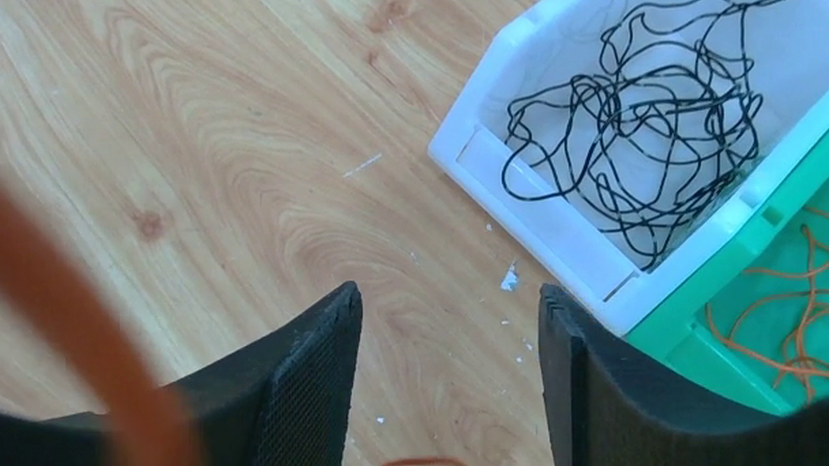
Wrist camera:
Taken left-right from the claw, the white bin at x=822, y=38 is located 16.7 cm to the right.
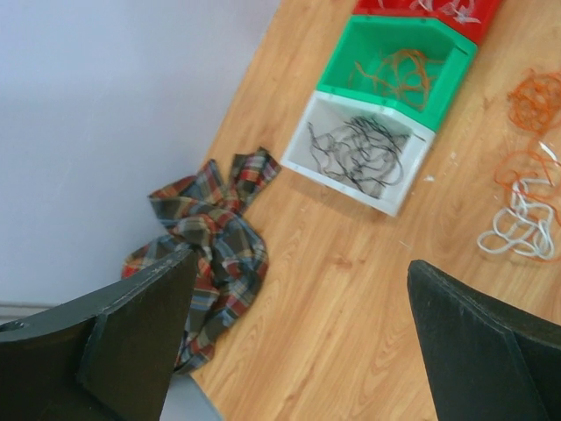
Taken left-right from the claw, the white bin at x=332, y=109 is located 3.8 cm to the right.
